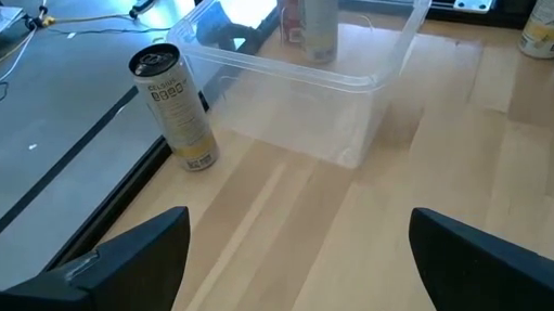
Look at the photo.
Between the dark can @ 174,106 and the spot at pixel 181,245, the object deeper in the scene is the dark can @ 174,106.
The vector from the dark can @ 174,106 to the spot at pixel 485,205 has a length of 34.4 cm.
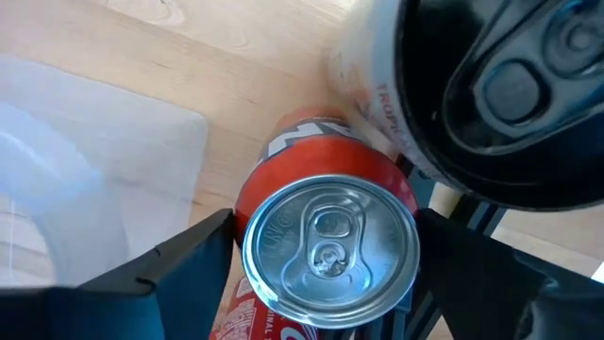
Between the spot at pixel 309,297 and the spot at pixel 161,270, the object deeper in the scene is the spot at pixel 309,297.
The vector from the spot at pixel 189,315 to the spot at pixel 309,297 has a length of 3.7 cm.
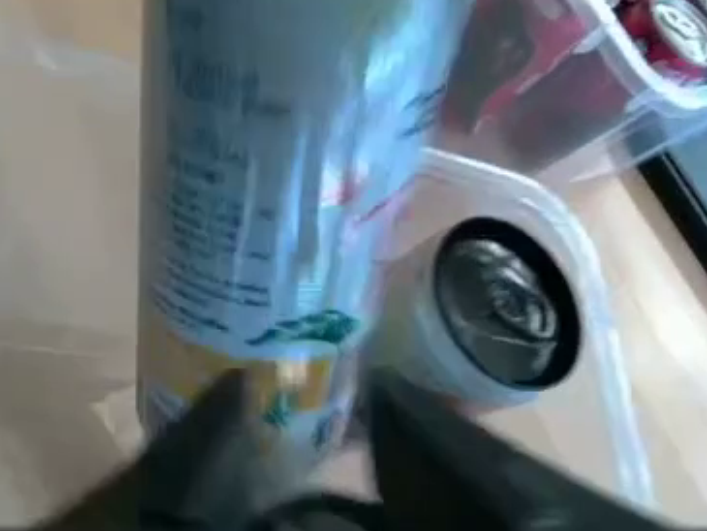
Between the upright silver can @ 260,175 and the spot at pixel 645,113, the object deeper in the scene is the spot at pixel 645,113.
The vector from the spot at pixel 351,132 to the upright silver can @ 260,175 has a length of 1.8 cm.
